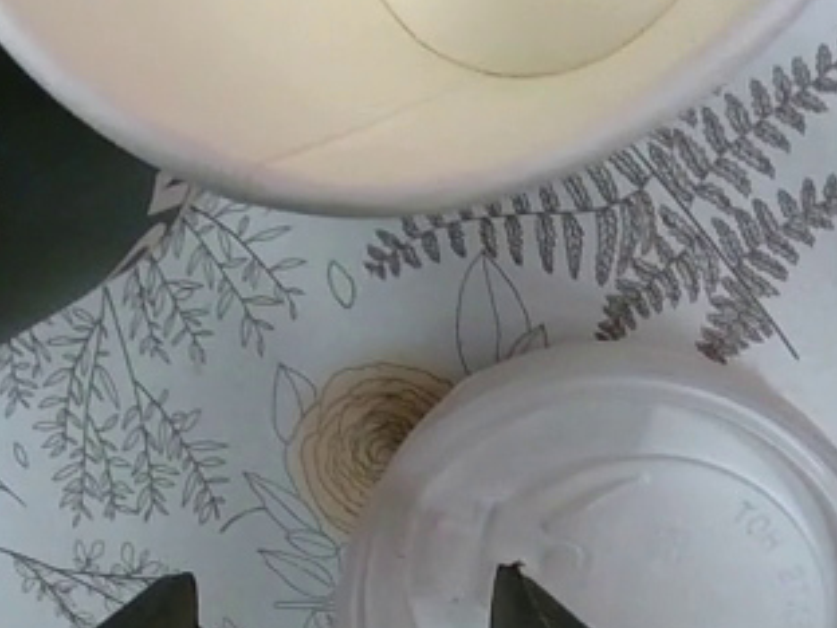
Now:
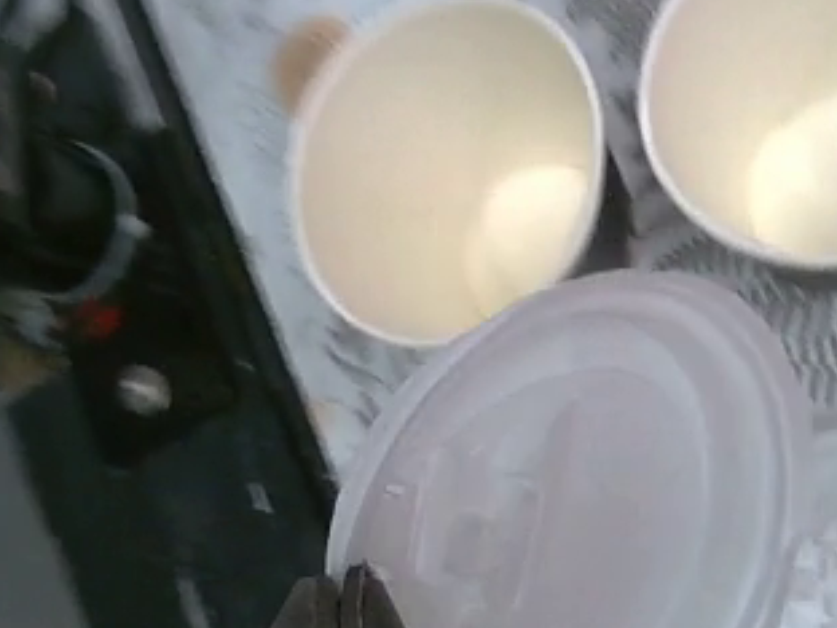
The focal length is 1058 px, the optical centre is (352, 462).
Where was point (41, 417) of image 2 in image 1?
out of view
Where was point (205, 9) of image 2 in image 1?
out of view
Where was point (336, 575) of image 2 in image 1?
on the gripper
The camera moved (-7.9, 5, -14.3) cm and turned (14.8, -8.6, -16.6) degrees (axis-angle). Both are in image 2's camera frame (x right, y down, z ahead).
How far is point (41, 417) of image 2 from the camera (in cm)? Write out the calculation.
In image 1: out of view, so can't triangulate
Depth by eye ~ 47.8 cm
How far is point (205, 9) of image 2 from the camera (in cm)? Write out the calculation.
In image 1: out of view, so can't triangulate
Depth by eye ~ 44.4 cm
